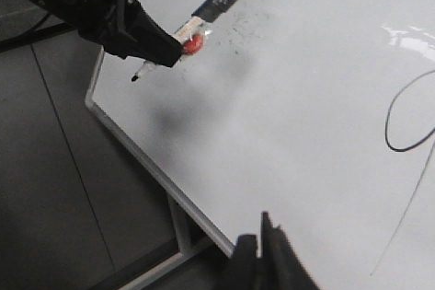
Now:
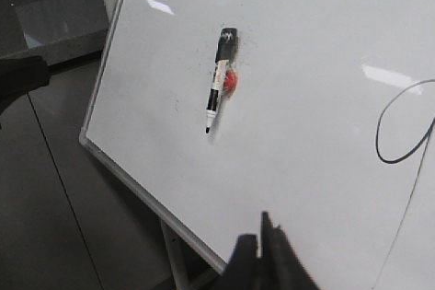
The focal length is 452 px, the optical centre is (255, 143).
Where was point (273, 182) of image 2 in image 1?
[278, 161]
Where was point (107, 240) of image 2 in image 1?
[112, 201]
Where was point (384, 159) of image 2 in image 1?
[393, 147]
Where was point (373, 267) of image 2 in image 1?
[374, 254]
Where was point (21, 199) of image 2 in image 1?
[27, 158]
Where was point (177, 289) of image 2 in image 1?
[180, 251]
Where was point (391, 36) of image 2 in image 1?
[409, 17]
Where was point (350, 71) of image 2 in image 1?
[364, 51]
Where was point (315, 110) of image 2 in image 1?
[325, 89]
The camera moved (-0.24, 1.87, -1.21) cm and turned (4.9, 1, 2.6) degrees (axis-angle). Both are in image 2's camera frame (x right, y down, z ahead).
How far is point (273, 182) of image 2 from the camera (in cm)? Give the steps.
In image 1: (278, 161)
Lens distortion: small
Corrected for the turn = (278, 161) rotated by (-4.9, -1, -2.6) degrees = (272, 199)
Shift in y = 199 - 182 = 17 px
Pixels from centre = 199 - 143 = 56 px
Depth = (focal length * move down - pixels from centre * move ahead) / shift = (452 * 1.87 - 56 * (-1.21)) / 17 = (845.24 - (-67.76)) / 17 = 913 / 17 = 53.7 cm
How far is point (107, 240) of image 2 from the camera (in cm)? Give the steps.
In image 1: (112, 201)
Lens distortion: small
Corrected for the turn = (112, 201) rotated by (-4.9, -1, -2.6) degrees = (105, 248)
Shift in y = 248 - 240 = 8 px, too small to triangulate
Depth ≈ 114.6 cm
